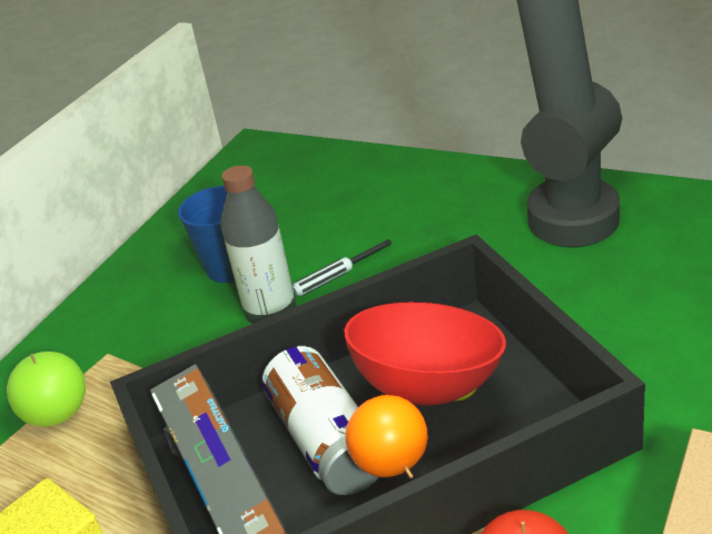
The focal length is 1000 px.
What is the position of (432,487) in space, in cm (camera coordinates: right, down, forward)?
(5.7, 16.5, 75.0)

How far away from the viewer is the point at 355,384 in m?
0.95

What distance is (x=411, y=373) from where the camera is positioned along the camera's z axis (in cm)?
78.9

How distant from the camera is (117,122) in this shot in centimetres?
126.0

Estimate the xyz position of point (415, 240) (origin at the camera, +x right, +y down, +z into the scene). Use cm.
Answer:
(6.7, -3.0, 113.7)

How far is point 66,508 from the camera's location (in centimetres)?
82.7

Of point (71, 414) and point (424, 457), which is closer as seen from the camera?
point (424, 457)

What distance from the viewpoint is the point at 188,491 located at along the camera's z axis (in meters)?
0.87

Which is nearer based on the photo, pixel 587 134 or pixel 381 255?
pixel 587 134

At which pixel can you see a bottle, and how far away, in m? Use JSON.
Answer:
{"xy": [255, 247], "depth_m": 0.992}

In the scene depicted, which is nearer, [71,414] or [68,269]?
[71,414]

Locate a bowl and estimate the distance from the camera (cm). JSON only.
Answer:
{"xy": [424, 348], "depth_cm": 90.6}

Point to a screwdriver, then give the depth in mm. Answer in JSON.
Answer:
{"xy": [333, 270], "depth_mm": 1089}

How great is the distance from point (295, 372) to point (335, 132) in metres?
2.00

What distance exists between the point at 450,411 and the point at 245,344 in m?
0.20

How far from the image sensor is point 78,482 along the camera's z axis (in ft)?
2.97

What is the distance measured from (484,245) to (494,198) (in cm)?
21.3

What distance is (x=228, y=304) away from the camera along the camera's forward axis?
1090 millimetres

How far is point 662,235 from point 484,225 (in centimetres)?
19.4

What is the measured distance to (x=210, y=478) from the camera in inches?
31.62
